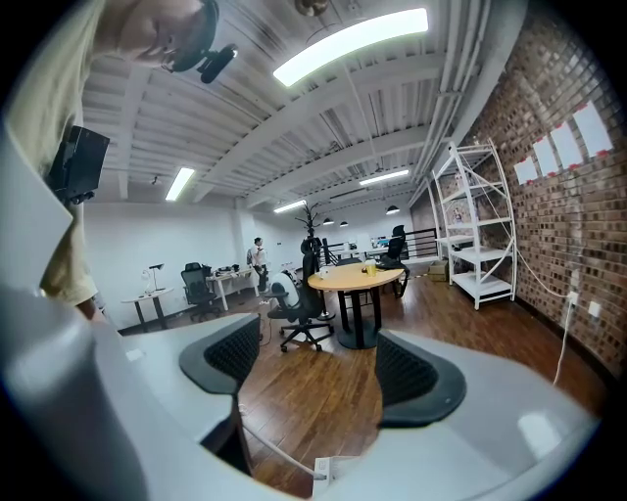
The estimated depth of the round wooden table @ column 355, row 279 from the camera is 4.0 feet.
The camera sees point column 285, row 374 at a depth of 3.4 feet.
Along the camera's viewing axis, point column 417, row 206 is 13.6 feet out.
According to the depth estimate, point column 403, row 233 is 7.5 feet from the camera.
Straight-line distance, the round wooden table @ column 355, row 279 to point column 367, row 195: 13.1 feet.
